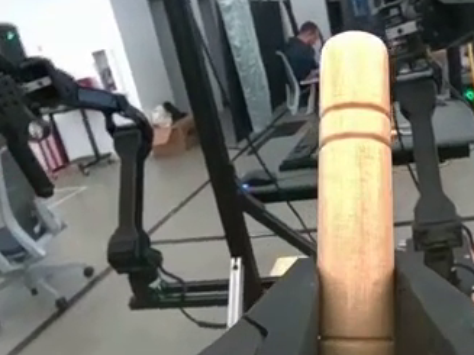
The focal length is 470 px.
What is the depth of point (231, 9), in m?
5.309
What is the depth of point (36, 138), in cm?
66.3
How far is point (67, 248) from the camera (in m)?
3.681
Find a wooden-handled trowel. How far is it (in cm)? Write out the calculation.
Pixel: (352, 151)
Edge pixels: (318, 242), (393, 242)
Size in pixels = 393 − 318 = 75 px
Actual size ≈ 1.6 cm
Distance = focal length × actual size / size in pixels = 470 × 1.6 / 75 = 10.0 cm
